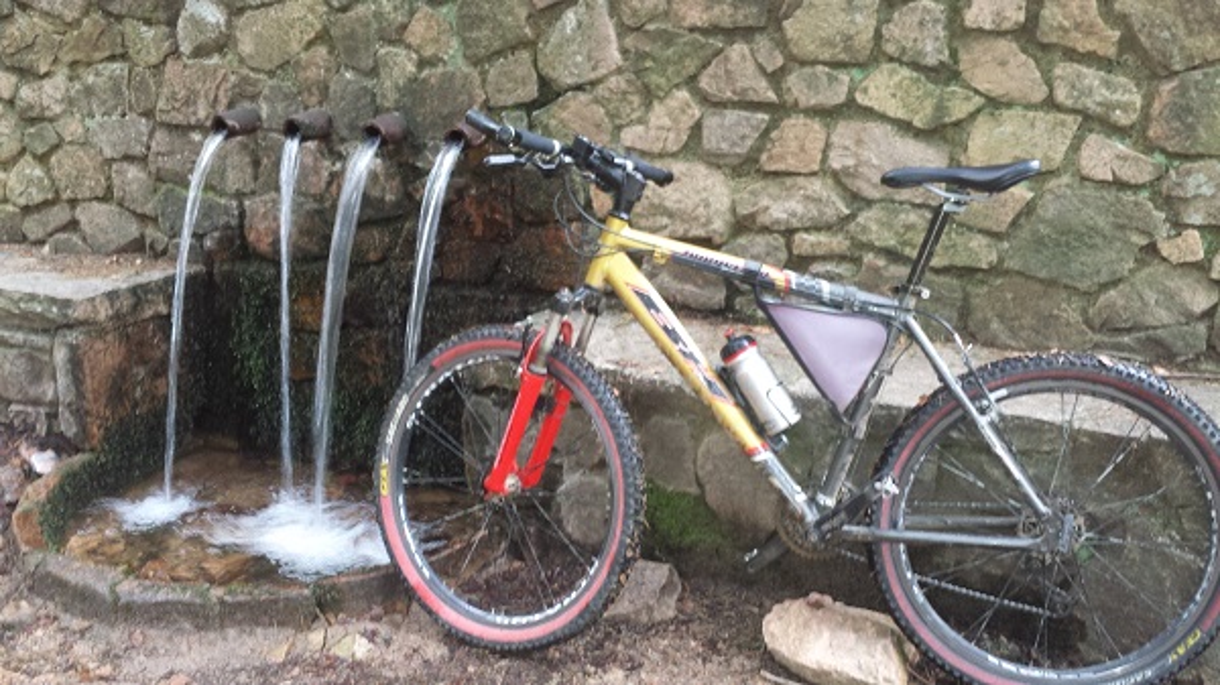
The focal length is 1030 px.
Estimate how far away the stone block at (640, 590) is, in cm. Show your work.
Edges: (603, 614), (677, 614)
Physical span ~ 22.1 cm
Apparent span = 677 - 603 = 74 px
Depth = focal length * physical span / apparent span = 1030 * 22.1 / 74 = 307.6 cm
